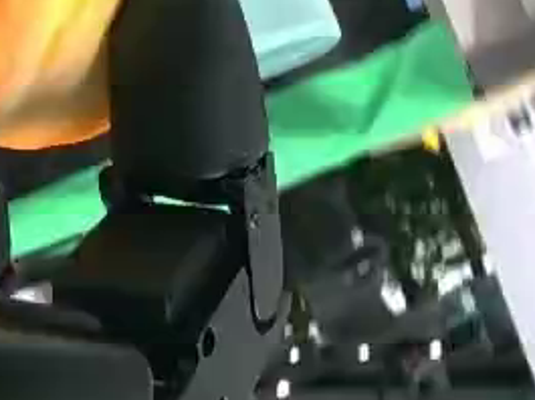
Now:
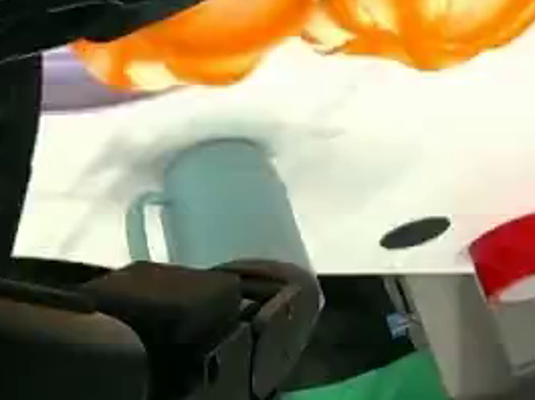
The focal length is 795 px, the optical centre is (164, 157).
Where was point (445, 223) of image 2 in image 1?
out of view
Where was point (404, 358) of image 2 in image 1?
[421, 32]
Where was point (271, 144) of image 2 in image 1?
out of view
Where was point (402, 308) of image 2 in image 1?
out of view
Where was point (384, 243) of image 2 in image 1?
out of view
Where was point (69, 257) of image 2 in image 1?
hidden
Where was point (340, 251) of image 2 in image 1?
out of view
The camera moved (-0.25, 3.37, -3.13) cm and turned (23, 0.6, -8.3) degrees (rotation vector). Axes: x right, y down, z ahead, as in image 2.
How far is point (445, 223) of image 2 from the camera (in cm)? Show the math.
Match in image 1: out of view, so can't triangulate
Estimated depth ≈ 62.3 cm
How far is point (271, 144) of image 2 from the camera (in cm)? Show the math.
Match in image 1: out of view, so can't triangulate
Estimated depth ≈ 45.7 cm
